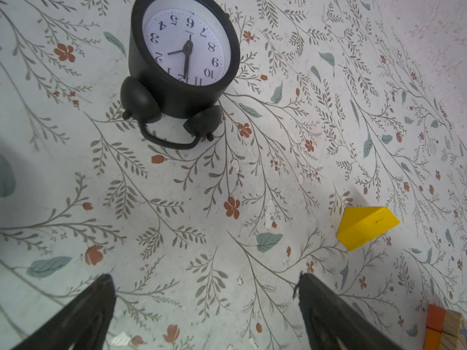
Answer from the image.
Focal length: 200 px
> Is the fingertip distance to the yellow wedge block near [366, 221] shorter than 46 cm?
Yes
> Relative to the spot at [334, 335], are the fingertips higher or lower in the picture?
The fingertips are higher in the picture.
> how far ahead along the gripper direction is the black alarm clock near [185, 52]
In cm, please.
About 12.0 cm.
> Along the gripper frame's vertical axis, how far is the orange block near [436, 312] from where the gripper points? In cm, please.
For the arm to point straight at the orange block near [436, 312], its up/down shift in the gripper frame is 19.6 cm down.
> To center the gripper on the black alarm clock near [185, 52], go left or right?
I'm going with left.
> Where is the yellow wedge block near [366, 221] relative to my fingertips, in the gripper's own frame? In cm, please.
Shift 17.7 cm right, 5.5 cm down and 10.8 cm forward.
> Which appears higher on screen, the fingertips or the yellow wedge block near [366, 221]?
The yellow wedge block near [366, 221] is higher in the frame.
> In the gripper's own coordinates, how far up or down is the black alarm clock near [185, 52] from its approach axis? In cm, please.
The TCP, moving up or down in the gripper's frame to center on the black alarm clock near [185, 52], needs to go 9.7 cm up.
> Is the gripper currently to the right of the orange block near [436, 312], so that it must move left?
No
